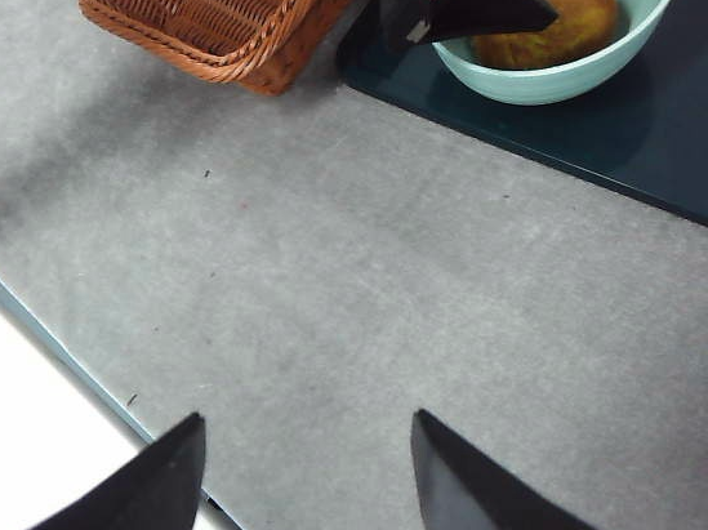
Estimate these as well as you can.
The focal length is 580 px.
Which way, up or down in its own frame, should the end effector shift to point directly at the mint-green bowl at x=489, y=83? up
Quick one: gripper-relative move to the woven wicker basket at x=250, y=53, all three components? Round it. left by 0.03m, up by 0.08m, forward by 0.26m
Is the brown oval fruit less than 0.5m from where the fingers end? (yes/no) yes
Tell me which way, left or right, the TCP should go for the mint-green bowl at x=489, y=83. right
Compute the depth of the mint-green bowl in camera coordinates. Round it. 0.29m
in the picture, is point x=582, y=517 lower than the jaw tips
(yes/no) yes
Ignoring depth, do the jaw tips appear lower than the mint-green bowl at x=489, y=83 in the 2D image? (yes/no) yes
